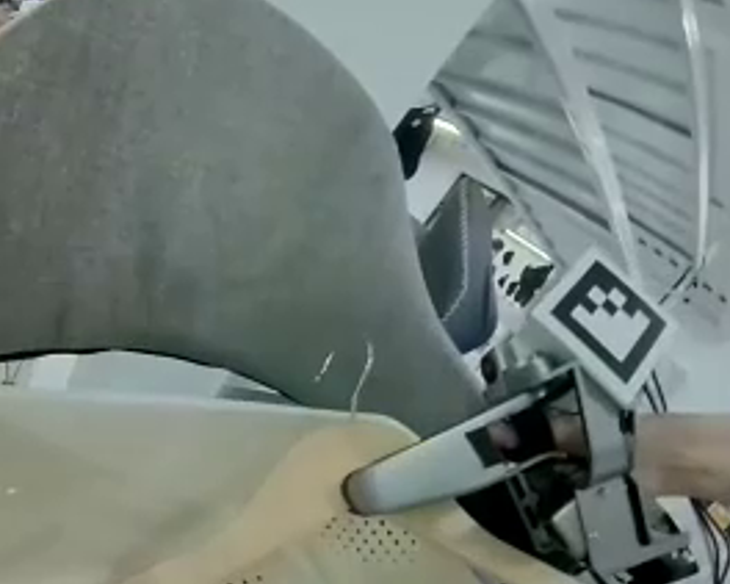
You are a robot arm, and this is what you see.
From the lens, pixel (x=518, y=496) is about 21.8 cm away.
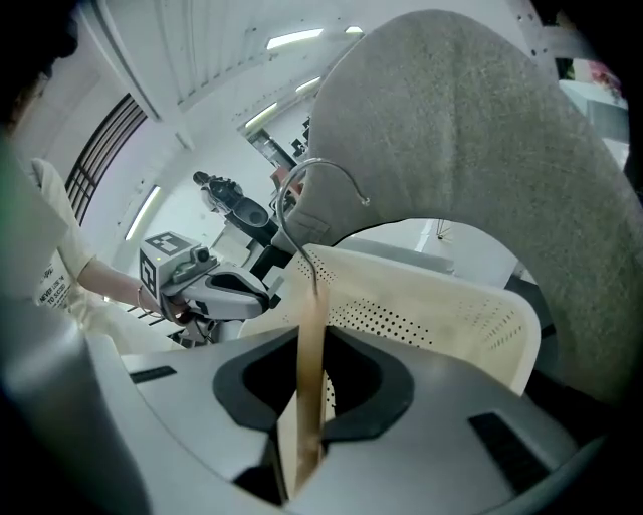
From the lens, pixel (x=288, y=297) is about 31.1 cm away.
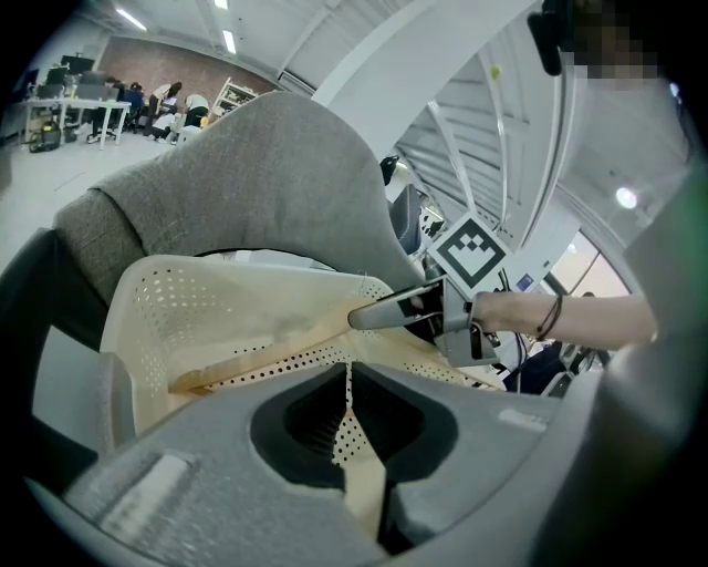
From the lens, pixel (x=474, y=271) is about 13.5 cm away.
